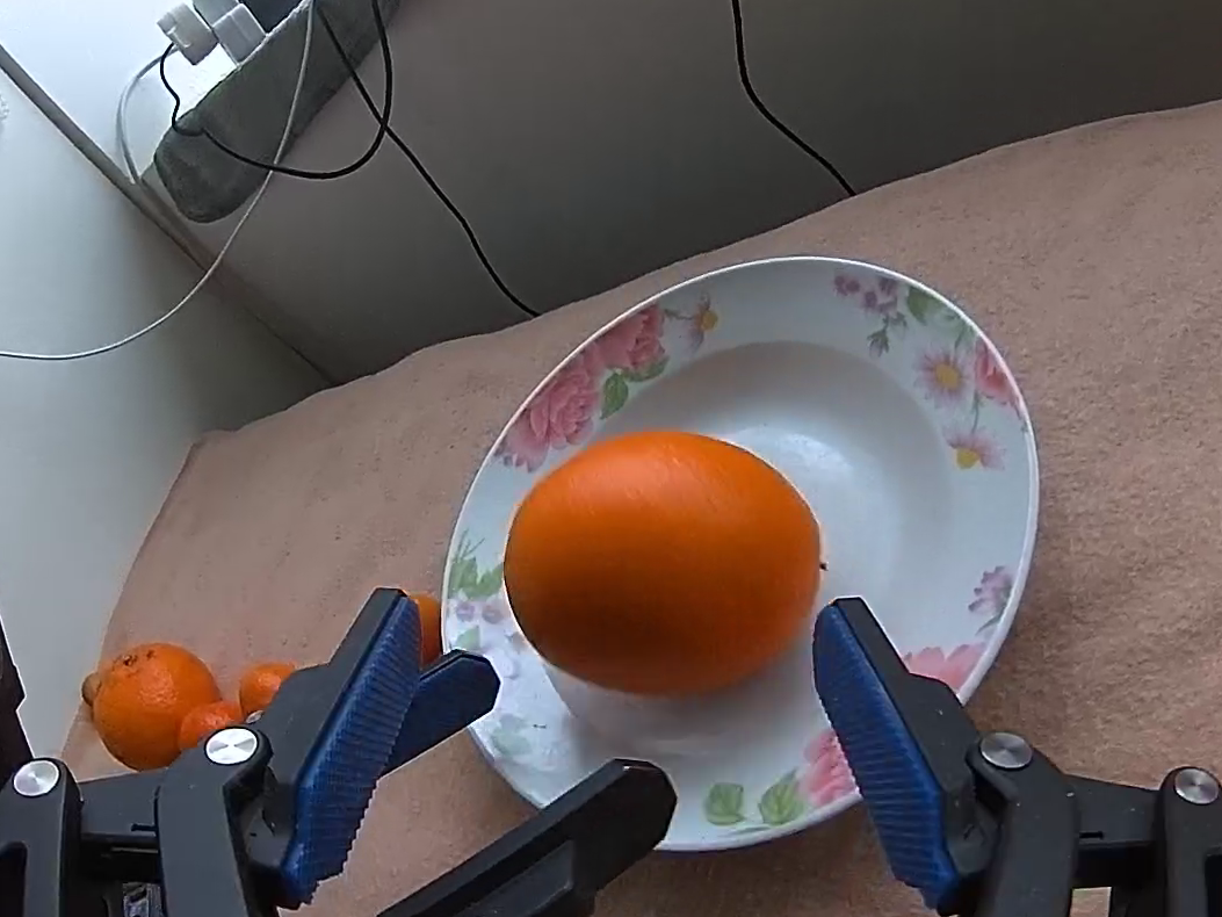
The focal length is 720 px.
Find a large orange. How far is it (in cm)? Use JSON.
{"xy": [660, 567], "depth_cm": 15.7}
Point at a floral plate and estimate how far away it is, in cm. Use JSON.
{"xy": [853, 377], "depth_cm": 20.8}
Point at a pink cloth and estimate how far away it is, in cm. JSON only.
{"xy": [1215, 546], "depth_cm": 13.0}
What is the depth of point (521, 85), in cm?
39.7
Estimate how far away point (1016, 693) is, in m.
0.143
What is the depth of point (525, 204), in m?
0.467
